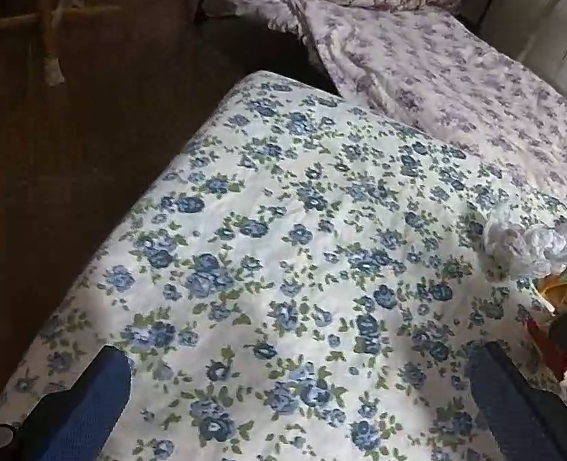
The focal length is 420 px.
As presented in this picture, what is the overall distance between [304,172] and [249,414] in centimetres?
17.2

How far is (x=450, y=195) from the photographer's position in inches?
12.45

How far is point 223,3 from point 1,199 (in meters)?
0.850

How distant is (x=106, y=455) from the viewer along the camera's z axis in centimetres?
15.5

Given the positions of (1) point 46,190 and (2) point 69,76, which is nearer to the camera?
(1) point 46,190

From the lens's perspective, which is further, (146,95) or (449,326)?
(146,95)

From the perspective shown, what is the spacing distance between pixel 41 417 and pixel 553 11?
1.677m

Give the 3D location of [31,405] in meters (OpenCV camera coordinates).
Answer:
(-0.119, 0.081, 0.159)

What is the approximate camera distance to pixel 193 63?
131.4 cm

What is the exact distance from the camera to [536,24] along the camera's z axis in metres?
1.230

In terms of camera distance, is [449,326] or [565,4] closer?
[449,326]

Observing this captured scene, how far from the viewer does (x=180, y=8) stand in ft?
5.166

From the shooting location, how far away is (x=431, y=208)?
0.986ft

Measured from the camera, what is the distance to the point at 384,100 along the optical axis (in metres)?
0.756

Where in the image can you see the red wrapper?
[549,347]

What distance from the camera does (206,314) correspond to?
0.697 ft

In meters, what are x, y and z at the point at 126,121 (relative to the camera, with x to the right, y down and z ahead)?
(-0.432, -0.297, 1.070)

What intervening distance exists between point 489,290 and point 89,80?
1266 mm
